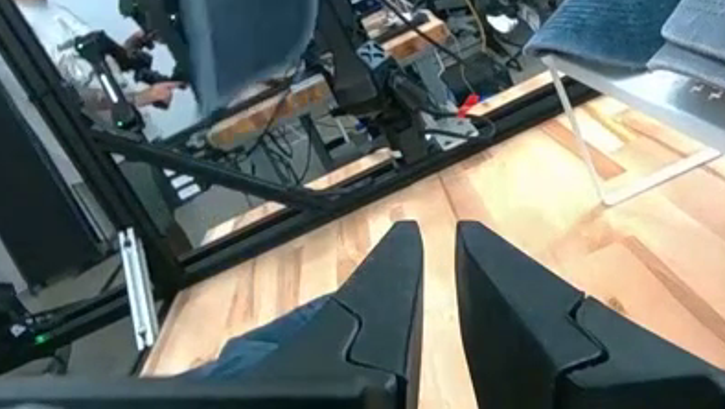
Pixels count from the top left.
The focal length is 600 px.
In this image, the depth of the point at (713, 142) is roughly 25.9 centimeters.
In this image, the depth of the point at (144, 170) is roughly 79.3 centimeters.
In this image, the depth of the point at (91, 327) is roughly 84.7 centimeters.
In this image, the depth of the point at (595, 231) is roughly 50.9 centimeters.
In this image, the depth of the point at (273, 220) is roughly 83.2 centimeters.
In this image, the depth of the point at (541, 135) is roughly 72.0 centimeters.
